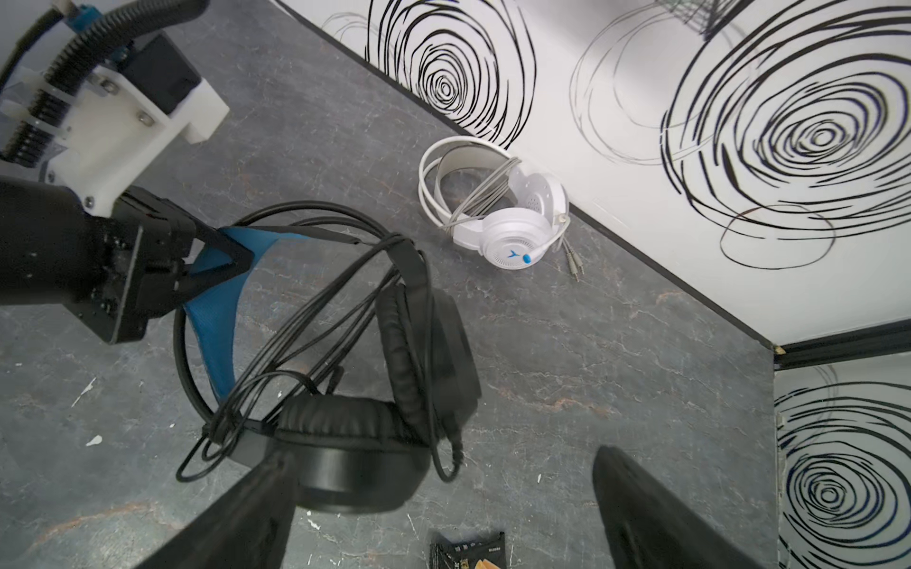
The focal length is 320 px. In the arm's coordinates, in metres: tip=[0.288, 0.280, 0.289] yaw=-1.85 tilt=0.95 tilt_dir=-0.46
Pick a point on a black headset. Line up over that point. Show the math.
Black headset: pixel (358, 443)
Where the gripper would land: (399, 458)
Error right in the image ≈ -0.023 m
Error up in the image ≈ 0.007 m
Image right, in the arm's axes = (cos(yaw), sin(yaw)) = (cos(-1.85), sin(-1.85)) = (-0.276, -0.961)
Image up, in the arm's axes = (-sin(yaw), cos(yaw)) = (0.961, -0.276)
Move = error right × image right + error up × image up = -0.023 × (-0.276, -0.961) + 0.007 × (0.961, -0.276) = (0.013, 0.020) m
Goal = tip + move = (0.288, 0.280) + (0.013, 0.020) = (0.301, 0.300) m
Length of the move = √(0.013² + 0.020²) = 0.024 m
Lined up before the move (within 0.02 m)? 0.024 ≥ 0.02, so no
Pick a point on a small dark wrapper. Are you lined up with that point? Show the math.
Small dark wrapper: pixel (485, 550)
Where the gripper would land: (399, 458)
Error right in the image ≈ 0.114 m
Error up in the image ≈ -0.081 m
Image right, in the arm's axes = (cos(yaw), sin(yaw)) = (cos(-1.85), sin(-1.85)) = (-0.276, -0.961)
Image up, in the arm's axes = (-sin(yaw), cos(yaw)) = (0.961, -0.276)
Move = error right × image right + error up × image up = 0.114 × (-0.276, -0.961) + (-0.081) × (0.961, -0.276) = (-0.109, -0.087) m
Goal = tip + move = (0.288, 0.280) + (-0.109, -0.087) = (0.179, 0.193) m
Length of the move = √((-0.109)² + (-0.087)²) = 0.139 m
Lined up (within 0.02 m)? 0.139 ≥ 0.02, so no
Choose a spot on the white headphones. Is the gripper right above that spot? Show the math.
White headphones: pixel (514, 234)
Where the gripper would land: (399, 458)
Error right in the image ≈ 0.141 m
Error up in the image ≈ 0.227 m
Image right, in the arm's axes = (cos(yaw), sin(yaw)) = (cos(-1.85), sin(-1.85)) = (-0.276, -0.961)
Image up, in the arm's axes = (-sin(yaw), cos(yaw)) = (0.961, -0.276)
Move = error right × image right + error up × image up = 0.141 × (-0.276, -0.961) + 0.227 × (0.961, -0.276) = (0.179, -0.198) m
Goal = tip + move = (0.288, 0.280) + (0.179, -0.198) = (0.467, 0.082) m
Length of the move = √(0.179² + (-0.198)²) = 0.267 m
Lined up (within 0.02 m)? 0.267 ≥ 0.02, so no
